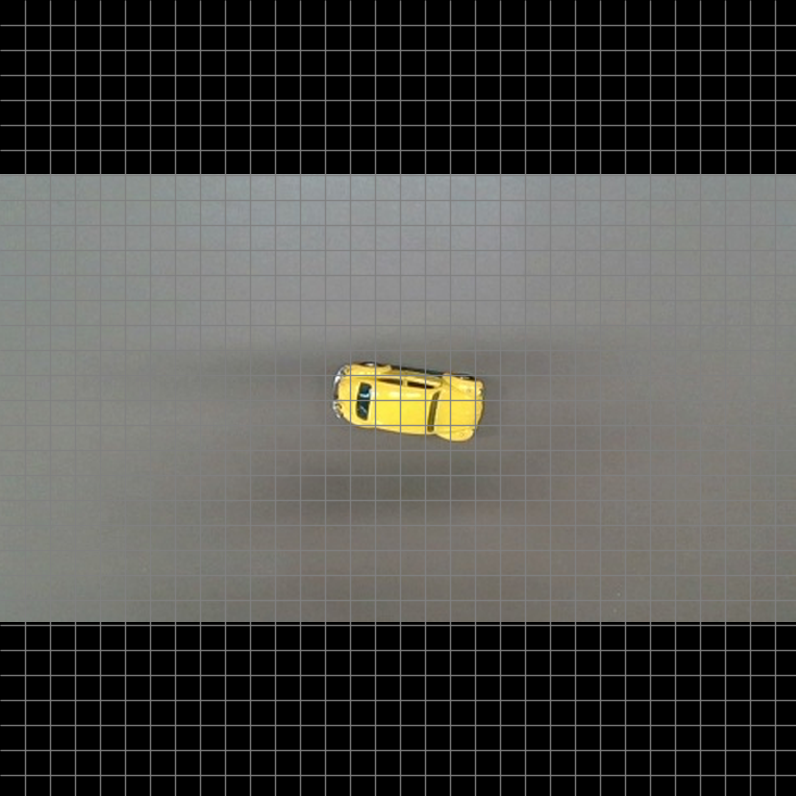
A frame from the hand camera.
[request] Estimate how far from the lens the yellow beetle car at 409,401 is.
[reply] ~45.4 centimeters
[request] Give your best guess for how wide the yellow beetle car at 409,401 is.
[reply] ~4.7 centimeters
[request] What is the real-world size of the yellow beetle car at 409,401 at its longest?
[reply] ~10.7 centimeters
